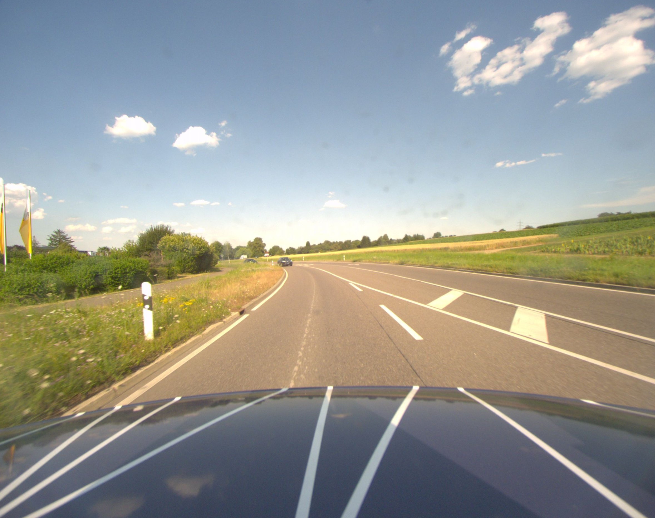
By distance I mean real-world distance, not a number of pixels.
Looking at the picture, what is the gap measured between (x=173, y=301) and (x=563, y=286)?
46.1 ft

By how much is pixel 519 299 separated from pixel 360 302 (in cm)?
488

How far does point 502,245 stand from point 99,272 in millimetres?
40508

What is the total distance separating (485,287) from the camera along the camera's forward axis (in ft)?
33.0

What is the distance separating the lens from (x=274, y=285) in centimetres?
1384

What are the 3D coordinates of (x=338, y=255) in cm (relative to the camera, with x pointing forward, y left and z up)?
(5711, -254, 79)

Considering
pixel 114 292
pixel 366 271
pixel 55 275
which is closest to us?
pixel 55 275

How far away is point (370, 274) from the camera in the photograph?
18.9 m

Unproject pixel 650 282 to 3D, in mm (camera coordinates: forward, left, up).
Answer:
(7257, -9461, -670)

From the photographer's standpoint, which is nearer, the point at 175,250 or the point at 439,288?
the point at 439,288

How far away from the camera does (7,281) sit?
9.49m

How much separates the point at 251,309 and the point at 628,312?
9.74 metres

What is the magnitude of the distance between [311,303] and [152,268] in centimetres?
1576

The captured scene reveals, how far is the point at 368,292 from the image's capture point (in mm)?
10568

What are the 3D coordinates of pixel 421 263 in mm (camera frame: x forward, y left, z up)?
(22356, -8382, -426)

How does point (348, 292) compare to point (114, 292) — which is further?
point (114, 292)

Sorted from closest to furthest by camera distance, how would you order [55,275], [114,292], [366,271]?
1. [55,275]
2. [114,292]
3. [366,271]

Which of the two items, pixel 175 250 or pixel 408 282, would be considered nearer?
pixel 408 282

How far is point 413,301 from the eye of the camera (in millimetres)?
8265

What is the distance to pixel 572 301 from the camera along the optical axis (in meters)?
7.14

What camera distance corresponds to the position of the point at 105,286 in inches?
511

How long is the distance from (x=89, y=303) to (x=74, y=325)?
21.1 ft

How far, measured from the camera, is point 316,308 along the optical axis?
808 centimetres
